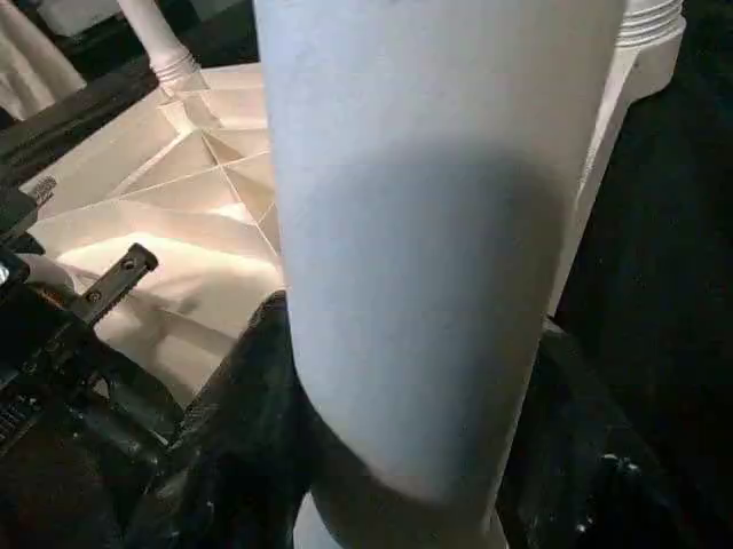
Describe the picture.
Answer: A smooth pale cylinder stands close to the camera between dark gripper parts, with a ribbed, off-white plastic piece behind it.
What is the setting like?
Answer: It is a dim area with dark surroundings and a brightly lit patch of pale plastic.
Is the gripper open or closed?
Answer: Partly open, around something
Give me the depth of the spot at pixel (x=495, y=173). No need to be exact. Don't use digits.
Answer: Forty-six millimetres
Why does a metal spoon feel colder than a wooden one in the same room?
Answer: Metal conducts heat away from your hand faster than wood does.
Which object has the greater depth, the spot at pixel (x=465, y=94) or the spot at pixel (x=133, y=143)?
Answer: The spot at pixel (x=133, y=143)
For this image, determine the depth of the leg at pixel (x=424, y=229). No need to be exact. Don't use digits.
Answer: Forty-nine millimetres
